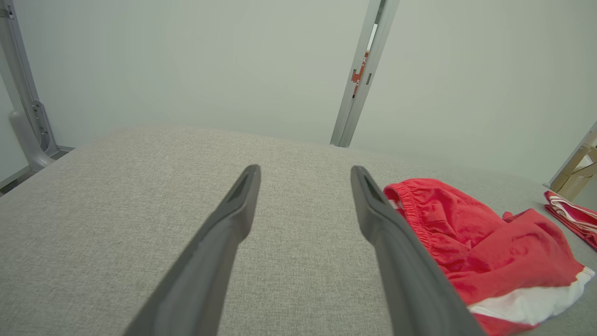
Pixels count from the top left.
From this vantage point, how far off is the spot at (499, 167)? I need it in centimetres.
About 90.6 centimetres
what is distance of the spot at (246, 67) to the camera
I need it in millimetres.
About 683 millimetres
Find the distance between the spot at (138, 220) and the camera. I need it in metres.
About 0.235 metres
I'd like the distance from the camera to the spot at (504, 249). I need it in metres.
About 0.239 metres
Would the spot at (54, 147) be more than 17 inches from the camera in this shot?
Yes
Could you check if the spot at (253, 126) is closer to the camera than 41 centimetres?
No
